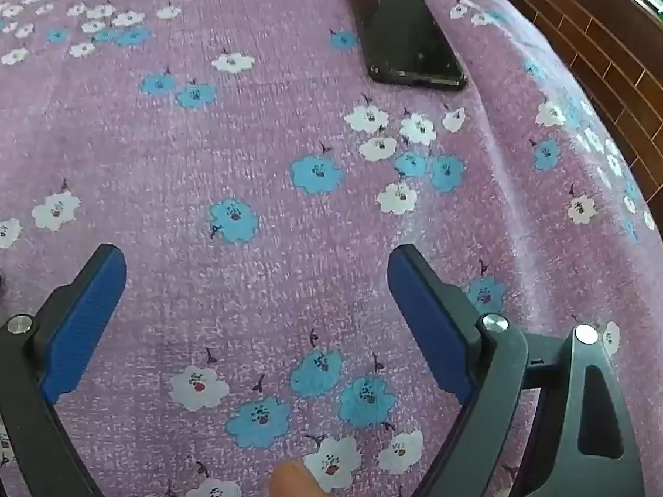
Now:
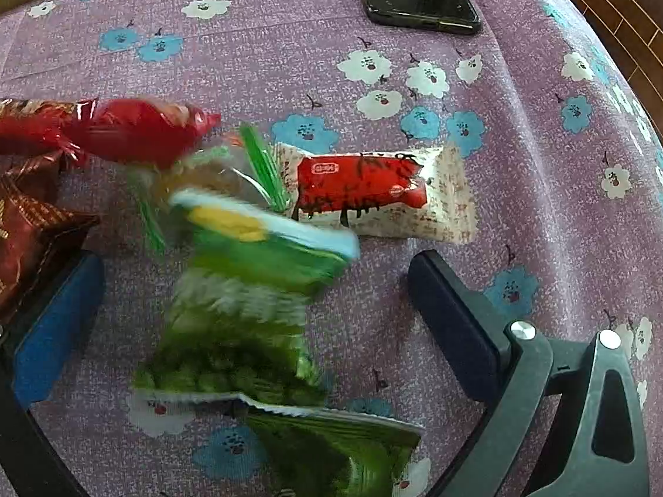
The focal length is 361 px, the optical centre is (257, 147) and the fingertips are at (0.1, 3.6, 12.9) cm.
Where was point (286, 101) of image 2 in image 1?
[302, 145]
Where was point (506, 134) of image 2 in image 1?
[482, 173]
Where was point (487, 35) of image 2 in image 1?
[471, 90]
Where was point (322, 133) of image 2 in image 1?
[331, 172]
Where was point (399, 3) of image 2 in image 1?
[396, 63]
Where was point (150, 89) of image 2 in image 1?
[189, 131]
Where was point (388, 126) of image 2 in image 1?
[384, 165]
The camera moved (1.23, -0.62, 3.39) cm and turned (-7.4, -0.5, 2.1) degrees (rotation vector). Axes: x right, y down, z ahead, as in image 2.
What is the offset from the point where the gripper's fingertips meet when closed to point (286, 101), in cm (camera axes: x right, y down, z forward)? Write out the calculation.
In image 1: (302, 145)
Lens distortion: small
Without the rotation = (302, 145) rotated by (7.4, 0.5, -2.1) degrees = (305, 96)
Parallax in x = 305 − 286 = 19 px
Pixels from centre = 305 − 257 = 48 px
Depth = (focal length × move right − pixels from centre × move ahead) ÷ parallax = (361 × 1.23 − 48 × 3.39) ÷ 19 = (444.03 − 162.72) ÷ 19 = 281.31 ÷ 19 = 14.8 cm
Right of the camera = (x − centre x) × depth ÷ focal length = (286 − 257) × 14.8 ÷ 361 = 1.2 cm
Down from the camera = (y − centre y) × depth ÷ focal length = (101 − 147) × 14.8 ÷ 361 = -1.9 cm
Offset = (right, down, depth) − fingertips = (1.2, -1.9, 14.8) − (0.1, 3.6, 12.9) = (1.1, -5.5, 1.9) cm
If I closed now, would that point be between the fingertips? no
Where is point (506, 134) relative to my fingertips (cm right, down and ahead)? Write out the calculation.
In image 1: (482, 173)
Lens distortion: too large to triangulate
Depth ≈ 12.9 cm
Right of the camera ≈ 10.8 cm
Down from the camera ≈ -0.5 cm
Offset = (right, down, depth) − fingertips = (10.8, -0.5, 12.9) − (0.1, 3.6, 12.9) = (10.7, -4.1, 0.0) cm
If I closed now, would that point be between the fingertips? no
